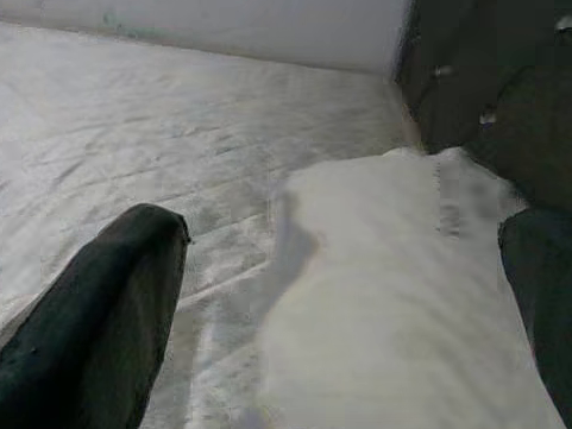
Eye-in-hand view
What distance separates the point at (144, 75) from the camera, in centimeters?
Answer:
115.9 cm
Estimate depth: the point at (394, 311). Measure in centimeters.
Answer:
39.1 cm
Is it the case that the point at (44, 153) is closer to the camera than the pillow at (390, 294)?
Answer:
no
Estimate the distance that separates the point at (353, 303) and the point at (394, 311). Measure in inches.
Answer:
1.4 in
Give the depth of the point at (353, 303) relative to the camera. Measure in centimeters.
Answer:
40.8 cm
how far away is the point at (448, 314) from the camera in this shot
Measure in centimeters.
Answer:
38.3 cm
